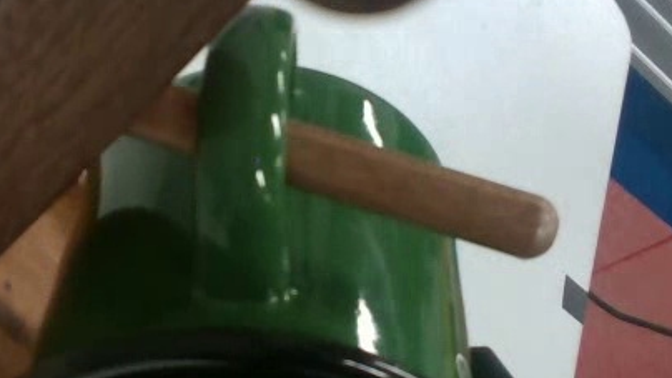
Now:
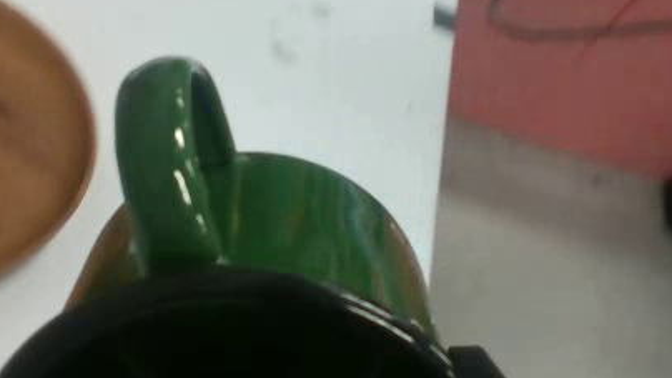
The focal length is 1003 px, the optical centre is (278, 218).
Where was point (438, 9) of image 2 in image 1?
[569, 286]
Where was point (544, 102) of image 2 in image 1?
hidden
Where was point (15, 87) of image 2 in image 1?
[40, 292]
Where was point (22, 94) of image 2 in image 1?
hidden
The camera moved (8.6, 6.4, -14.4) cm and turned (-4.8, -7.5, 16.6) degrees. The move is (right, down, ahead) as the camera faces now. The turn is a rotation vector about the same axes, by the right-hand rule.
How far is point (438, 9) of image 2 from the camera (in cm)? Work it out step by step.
In image 1: (569, 286)
Lens distortion: small
Without the rotation = (569, 286) rotated by (4.8, 7.5, -16.6) degrees = (712, 94)
Disparity in x = 712 - 438 = 274 px
Pixels from centre = 712 - 278 = 434 px
Depth = (focal length · move right - pixels from centre · move ahead) / disparity = (1003 · 8.6 - 434 · (-14.4)) / 274 = (8625.8 - (-6249.6)) / 274 = 14875.4 / 274 = 54.3 cm
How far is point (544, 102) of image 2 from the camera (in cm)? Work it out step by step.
In image 1: hidden, so can't triangulate
Depth by eye ≈ 123.3 cm
